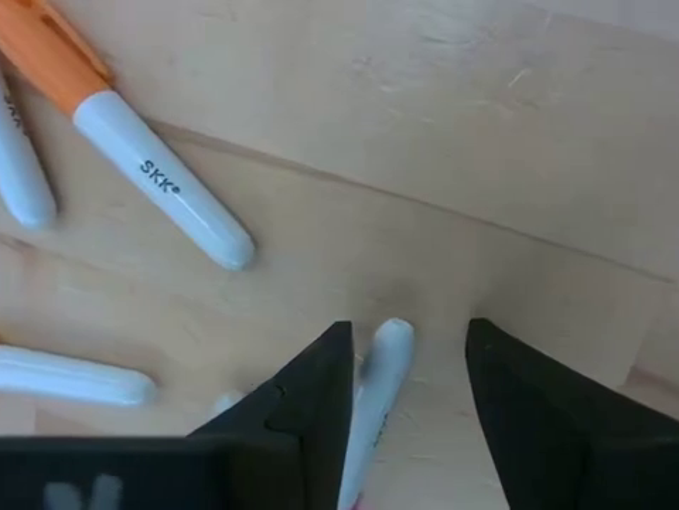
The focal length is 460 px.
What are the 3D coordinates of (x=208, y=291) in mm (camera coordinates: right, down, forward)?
(-32, 9, 114)

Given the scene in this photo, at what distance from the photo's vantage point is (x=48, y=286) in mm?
130

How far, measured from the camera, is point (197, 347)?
0.120 metres

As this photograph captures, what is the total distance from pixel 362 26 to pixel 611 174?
0.054 m

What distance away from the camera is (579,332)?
0.290ft

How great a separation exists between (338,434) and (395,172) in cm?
5.1

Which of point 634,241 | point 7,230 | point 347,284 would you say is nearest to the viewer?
point 634,241

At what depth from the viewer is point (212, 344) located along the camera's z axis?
0.387 ft

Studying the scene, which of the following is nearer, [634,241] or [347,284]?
[634,241]

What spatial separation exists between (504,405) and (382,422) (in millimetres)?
35

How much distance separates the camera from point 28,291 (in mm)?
133

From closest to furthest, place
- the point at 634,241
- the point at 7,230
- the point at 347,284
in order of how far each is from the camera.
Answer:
the point at 634,241 → the point at 347,284 → the point at 7,230

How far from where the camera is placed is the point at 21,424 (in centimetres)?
15.1

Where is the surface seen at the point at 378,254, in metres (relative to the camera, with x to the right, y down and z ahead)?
(0.008, 0.000, 0.098)

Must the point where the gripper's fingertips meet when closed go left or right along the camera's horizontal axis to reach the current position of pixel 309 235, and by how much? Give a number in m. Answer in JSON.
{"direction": "left", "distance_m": 0.024}

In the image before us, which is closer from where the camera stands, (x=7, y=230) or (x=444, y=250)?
(x=444, y=250)

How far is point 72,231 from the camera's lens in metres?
0.122

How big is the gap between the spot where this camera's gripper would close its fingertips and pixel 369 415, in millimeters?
22

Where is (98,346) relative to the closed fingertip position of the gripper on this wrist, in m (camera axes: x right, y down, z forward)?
(-0.083, 0.006, 0.020)

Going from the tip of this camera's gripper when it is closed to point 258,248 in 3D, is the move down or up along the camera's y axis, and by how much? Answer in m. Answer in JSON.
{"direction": "up", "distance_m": 0.021}

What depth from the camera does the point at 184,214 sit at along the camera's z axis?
10.4 centimetres

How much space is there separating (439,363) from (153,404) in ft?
0.259

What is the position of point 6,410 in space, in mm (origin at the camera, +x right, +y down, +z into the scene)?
(-106, 49, 151)

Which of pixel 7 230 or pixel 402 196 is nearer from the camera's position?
pixel 402 196

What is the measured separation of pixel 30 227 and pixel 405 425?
0.107m

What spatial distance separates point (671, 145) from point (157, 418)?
5.20 inches

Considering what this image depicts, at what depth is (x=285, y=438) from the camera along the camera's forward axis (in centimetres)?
5.6
